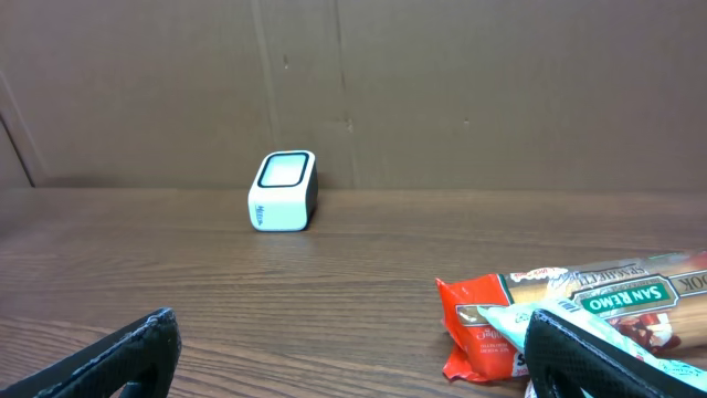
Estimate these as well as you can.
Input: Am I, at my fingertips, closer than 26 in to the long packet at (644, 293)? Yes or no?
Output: yes
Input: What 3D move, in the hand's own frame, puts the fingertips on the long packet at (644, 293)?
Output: right by 9.4 in; down by 4.7 in; forward by 6.3 in
